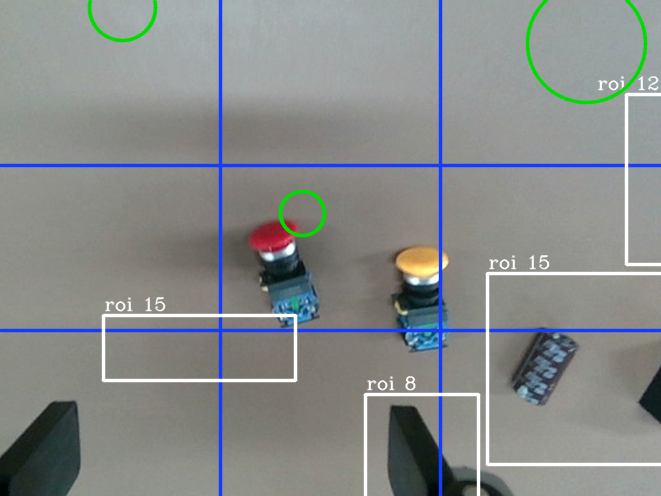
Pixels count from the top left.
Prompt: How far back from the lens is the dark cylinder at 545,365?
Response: 44.4 centimeters

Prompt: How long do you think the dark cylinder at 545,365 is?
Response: 6.5 centimeters

